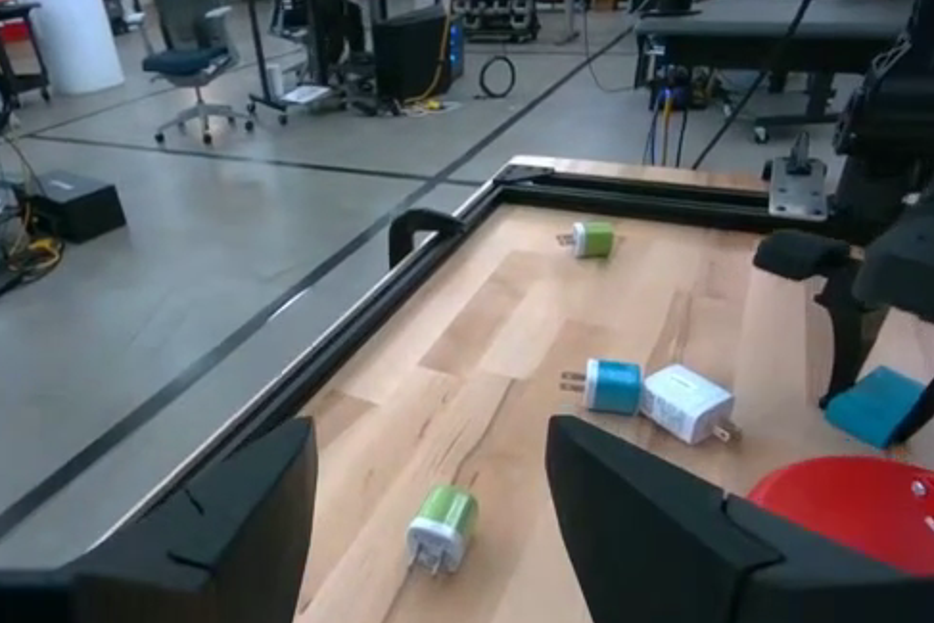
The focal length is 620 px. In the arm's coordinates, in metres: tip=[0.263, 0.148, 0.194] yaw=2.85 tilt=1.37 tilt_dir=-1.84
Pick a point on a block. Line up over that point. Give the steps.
Block: at (877, 405)
Spot straight below the gripper: below the image
Gap right in the image: about 0.275 m
Gap up in the image: about 0.211 m
Image right, in the arm's axes = (cos(yaw), sin(yaw)) = (cos(2.85), sin(2.85)) = (-0.958, 0.287)
Image up, in the arm's axes = (-sin(yaw), cos(yaw)) = (-0.287, -0.958)
Move = gap right * image right + gap up * image up = 0.275 * (-0.958, 0.287) + 0.211 * (-0.287, -0.958) = (-0.324, -0.123) m
Goal = tip + move = (0.263, 0.148) + (-0.324, -0.123) = (-0.061, 0.025) m
Length of the move = sqrt((-0.324)^2 + (-0.123)^2) = 0.347 m
Already lined up (within 0.02 m)? 0.347 >= 0.02, so no
